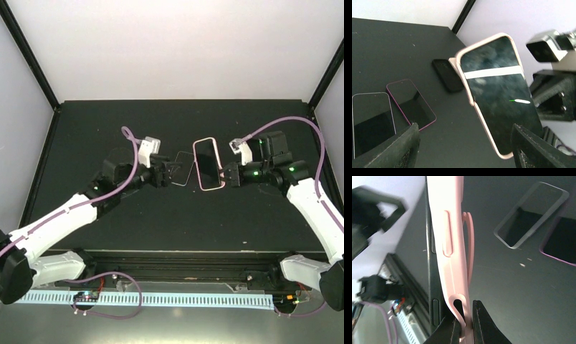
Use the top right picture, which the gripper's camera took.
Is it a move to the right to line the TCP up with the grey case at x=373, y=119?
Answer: No.
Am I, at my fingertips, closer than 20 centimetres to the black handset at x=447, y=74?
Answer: No.
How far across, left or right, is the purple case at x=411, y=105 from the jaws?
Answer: 14.0 centimetres to the left.
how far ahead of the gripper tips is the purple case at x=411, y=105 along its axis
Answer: 22.5 centimetres.
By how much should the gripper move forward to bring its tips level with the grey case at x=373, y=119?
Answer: 15.4 centimetres.
